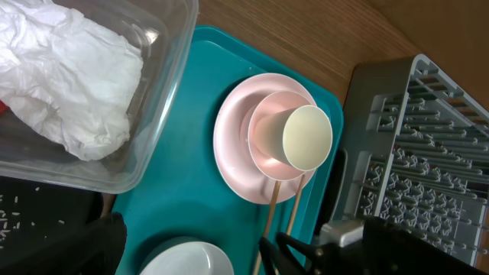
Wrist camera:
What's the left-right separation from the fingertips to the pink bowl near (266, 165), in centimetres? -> Right by 2.7 cm.
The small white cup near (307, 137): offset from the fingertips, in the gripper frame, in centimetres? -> Right by 7.2 cm, down by 5.4 cm, forward by 18.9 cm.
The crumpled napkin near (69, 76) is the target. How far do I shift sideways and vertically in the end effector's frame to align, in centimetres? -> Left by 16.2 cm, up by 2.4 cm.
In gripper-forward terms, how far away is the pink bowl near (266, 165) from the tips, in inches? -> 8.1 in.
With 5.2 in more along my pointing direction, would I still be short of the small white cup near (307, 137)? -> Yes.
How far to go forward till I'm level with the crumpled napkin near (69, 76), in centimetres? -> 15.7 cm.
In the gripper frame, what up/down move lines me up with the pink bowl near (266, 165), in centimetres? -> Down by 10.2 cm.
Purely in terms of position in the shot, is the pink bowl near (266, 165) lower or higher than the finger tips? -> Higher.
